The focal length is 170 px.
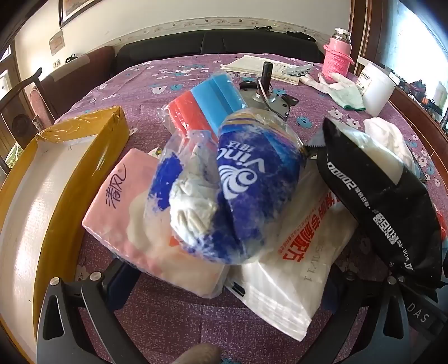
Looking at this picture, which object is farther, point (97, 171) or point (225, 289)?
point (97, 171)

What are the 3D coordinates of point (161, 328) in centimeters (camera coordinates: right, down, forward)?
(-3.9, 8.8, 7.6)

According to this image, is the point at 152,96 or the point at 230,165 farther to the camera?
the point at 152,96

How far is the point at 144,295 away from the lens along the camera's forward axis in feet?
0.291

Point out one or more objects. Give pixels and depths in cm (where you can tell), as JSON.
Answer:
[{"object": "black packet", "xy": [386, 202]}, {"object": "yellow box", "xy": [51, 179]}, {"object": "pink tissue pack", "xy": [132, 213], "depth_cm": 7.3}, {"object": "blue Vinda tissue roll", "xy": [252, 190], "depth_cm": 5.5}, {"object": "white bag", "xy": [294, 266], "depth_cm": 6.3}]

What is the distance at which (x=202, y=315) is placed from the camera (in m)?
0.084

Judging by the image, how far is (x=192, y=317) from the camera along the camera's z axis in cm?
8.3

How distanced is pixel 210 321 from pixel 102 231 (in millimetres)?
79

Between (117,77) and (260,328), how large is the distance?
2.151ft

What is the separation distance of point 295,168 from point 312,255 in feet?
0.129

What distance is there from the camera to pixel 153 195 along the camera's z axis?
0.071 meters

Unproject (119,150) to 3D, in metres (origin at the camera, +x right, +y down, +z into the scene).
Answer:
(-0.113, -0.042, 0.161)

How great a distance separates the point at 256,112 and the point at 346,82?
13.57 inches

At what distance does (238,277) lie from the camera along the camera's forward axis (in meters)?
0.073

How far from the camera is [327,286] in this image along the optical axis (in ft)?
0.210

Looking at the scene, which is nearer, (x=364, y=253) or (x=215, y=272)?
(x=215, y=272)

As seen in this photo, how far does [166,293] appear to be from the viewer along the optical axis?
9.1cm

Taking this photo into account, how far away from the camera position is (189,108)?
108mm
